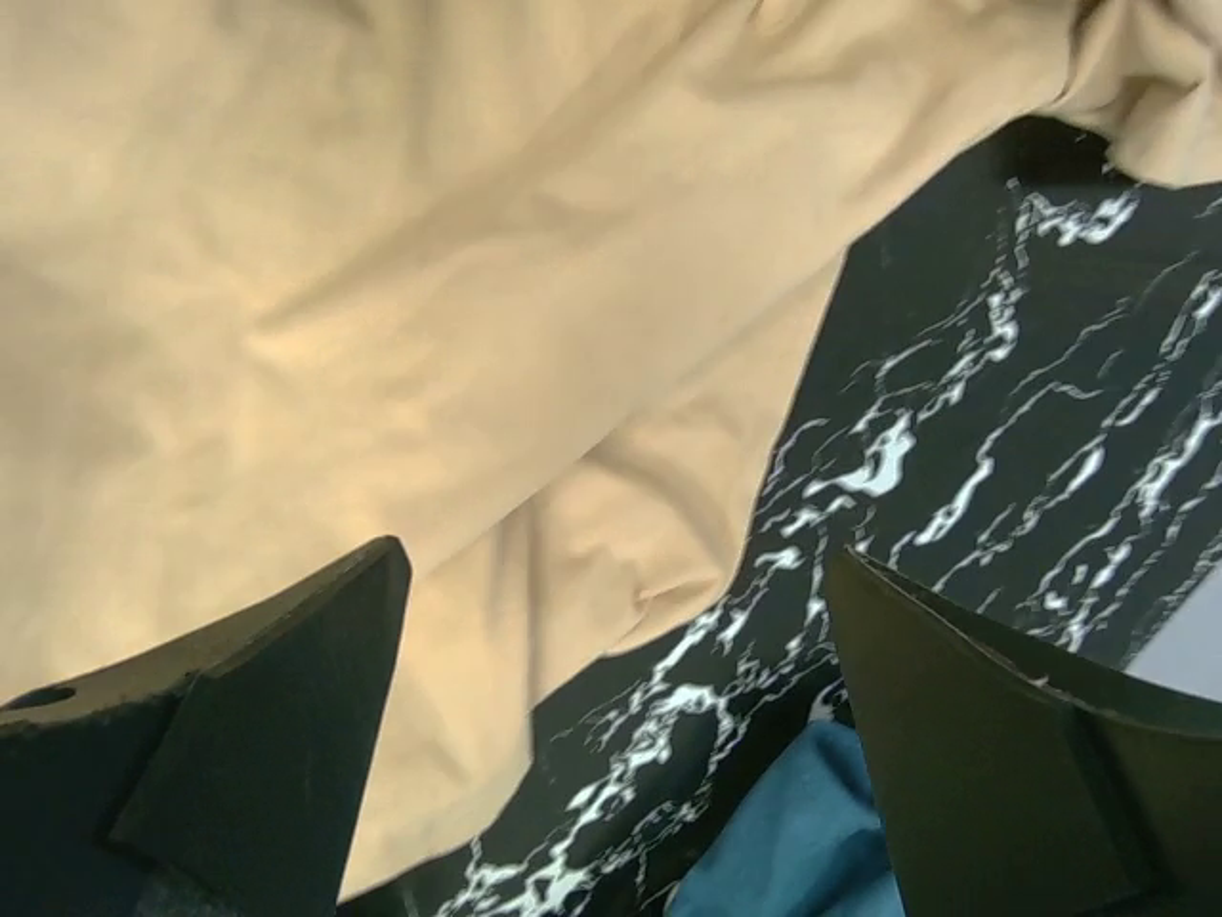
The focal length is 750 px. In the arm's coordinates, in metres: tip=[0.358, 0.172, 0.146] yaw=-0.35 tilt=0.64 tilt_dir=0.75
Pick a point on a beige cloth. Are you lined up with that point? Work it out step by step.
Beige cloth: at (464, 277)
Going straight down, the gripper lands at: (512, 436)
Gap right in the picture ≈ -0.010 m
Gap up in the picture ≈ 0.048 m
Picture right, in the arm's axes = (cos(yaw), sin(yaw)) = (cos(-0.35), sin(-0.35)) = (0.939, -0.343)
Picture up, in the arm's axes = (-sin(yaw), cos(yaw)) = (0.343, 0.939)
Move = gap right × picture right + gap up × picture up = -0.010 × (0.939, -0.343) + 0.048 × (0.343, 0.939) = (0.007, 0.049) m
Target = tip + move = (0.358, 0.172) + (0.007, 0.049) = (0.365, 0.221) m
Distance to move = √(0.007² + 0.049²) = 0.049 m
Lined up (within 0.02 m)? 0.049 ≥ 0.02, so no
